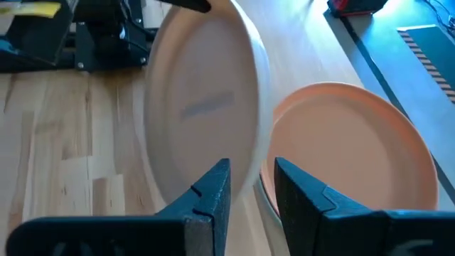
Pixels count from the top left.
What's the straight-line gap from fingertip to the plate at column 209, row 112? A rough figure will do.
9 cm
